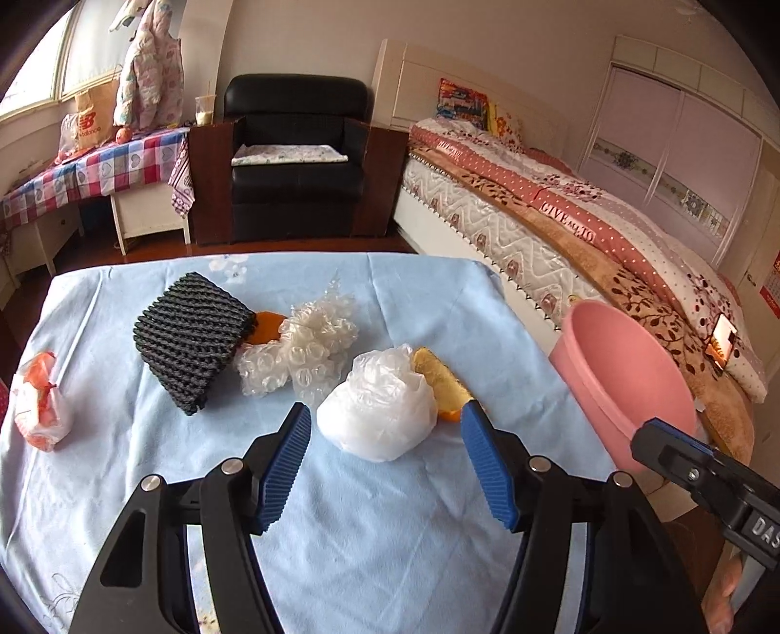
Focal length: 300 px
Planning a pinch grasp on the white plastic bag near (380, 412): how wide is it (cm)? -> 6.3 cm.
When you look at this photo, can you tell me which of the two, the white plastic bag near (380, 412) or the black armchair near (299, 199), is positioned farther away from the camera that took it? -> The black armchair.
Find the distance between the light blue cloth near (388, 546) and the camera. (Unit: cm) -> 13.2 cm.
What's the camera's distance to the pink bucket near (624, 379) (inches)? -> 13.3 in.
